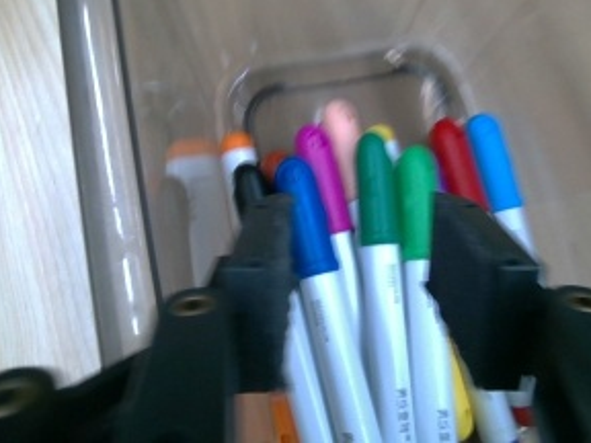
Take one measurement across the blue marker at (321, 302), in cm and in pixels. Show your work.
Physical span ≈ 1.3 cm
Opposite edges: (307, 306), (340, 298)
Span in pixels = √((340 - 307)² + (306 - 298)²) = 34 px
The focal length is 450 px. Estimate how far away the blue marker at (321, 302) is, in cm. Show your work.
Distance from the camera = focal length × physical span / span in pixels = 450 × 1.3 / 34 = 17.2 cm
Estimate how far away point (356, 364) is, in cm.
16.9
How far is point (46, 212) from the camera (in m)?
0.193
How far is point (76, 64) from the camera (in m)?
0.208
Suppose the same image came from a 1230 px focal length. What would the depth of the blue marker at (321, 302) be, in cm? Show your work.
Distance from the camera = focal length × physical span / span in pixels = 1230 × 1.3 / 34 = 47.0 cm
